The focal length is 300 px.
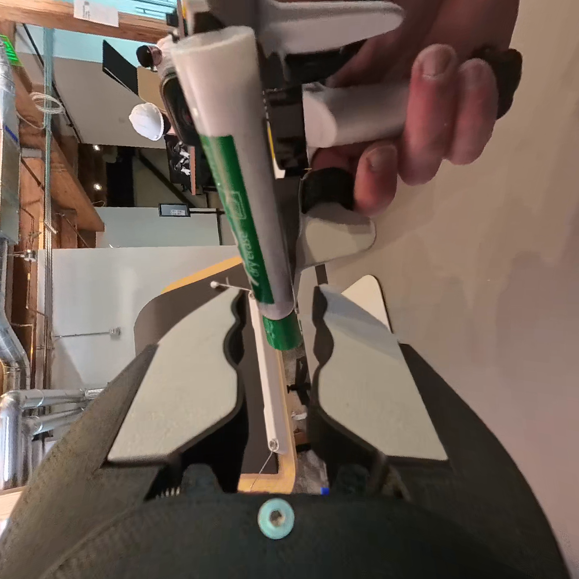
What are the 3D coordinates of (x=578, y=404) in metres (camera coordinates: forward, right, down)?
(0.210, 0.204, 0.082)

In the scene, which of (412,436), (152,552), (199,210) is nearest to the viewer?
(152,552)

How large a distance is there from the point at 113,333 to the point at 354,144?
4861 millimetres

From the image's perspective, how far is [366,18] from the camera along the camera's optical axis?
103mm

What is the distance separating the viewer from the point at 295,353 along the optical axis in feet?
9.302

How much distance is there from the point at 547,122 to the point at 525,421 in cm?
22.9

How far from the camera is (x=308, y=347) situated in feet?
2.282

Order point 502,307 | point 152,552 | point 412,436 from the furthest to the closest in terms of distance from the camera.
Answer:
1. point 502,307
2. point 412,436
3. point 152,552

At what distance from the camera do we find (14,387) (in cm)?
284.3

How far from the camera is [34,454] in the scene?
300.2cm

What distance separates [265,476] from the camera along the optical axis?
1.149 feet

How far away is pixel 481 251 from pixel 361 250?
0.568 ft

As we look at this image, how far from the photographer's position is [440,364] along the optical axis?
326 millimetres

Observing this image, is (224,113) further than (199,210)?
No

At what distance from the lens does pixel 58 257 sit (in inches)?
170.84

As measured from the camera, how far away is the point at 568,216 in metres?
0.218

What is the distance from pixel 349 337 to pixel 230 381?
0.040 metres

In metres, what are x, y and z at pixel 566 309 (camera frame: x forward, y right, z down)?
(0.218, 0.197, 0.016)

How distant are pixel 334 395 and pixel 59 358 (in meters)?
5.125

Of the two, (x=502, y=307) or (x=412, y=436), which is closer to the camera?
(x=412, y=436)

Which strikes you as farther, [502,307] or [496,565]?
[502,307]

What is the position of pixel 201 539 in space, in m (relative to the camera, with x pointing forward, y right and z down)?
(0.043, -0.014, 0.039)

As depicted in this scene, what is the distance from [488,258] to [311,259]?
194mm
